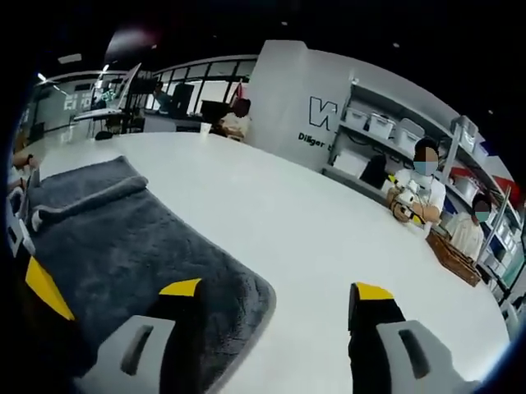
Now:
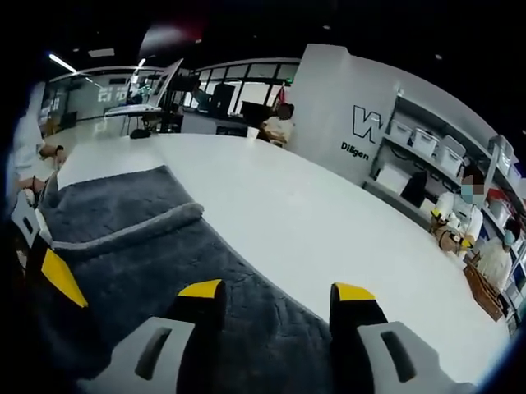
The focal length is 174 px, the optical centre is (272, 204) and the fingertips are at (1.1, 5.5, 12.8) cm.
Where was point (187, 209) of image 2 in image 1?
[134, 181]
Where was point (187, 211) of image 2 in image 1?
[134, 182]
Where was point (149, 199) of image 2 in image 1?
[109, 179]
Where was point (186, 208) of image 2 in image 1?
[133, 179]
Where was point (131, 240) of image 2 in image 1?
[94, 203]
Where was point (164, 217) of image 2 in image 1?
[117, 186]
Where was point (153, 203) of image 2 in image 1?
[112, 181]
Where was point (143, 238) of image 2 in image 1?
[102, 202]
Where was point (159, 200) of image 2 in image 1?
[117, 179]
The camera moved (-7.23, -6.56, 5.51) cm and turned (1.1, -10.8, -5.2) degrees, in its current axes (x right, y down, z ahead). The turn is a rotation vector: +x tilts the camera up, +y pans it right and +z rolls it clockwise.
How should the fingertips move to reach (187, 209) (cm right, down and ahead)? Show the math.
Match in image 1: (134, 181)
Lens distortion: too large to triangulate
Estimated depth ≈ 22.4 cm
Right of the camera ≈ -12.0 cm
Down from the camera ≈ 0.7 cm
Offset = (right, down, depth) - fingertips = (-12.0, 0.7, 22.4) - (1.1, 5.5, 12.8) = (-13.1, -4.8, 9.6) cm
If I closed now, would that point be between the fingertips? no
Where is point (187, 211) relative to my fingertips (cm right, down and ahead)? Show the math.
Match in image 1: (134, 182)
Lens distortion: too large to triangulate
Estimated depth ≈ 22.5 cm
Right of the camera ≈ -11.9 cm
Down from the camera ≈ 0.9 cm
Offset = (right, down, depth) - fingertips = (-11.9, 0.9, 22.5) - (1.1, 5.5, 12.8) = (-13.0, -4.6, 9.7) cm
If I closed now, would that point be between the fingertips? no
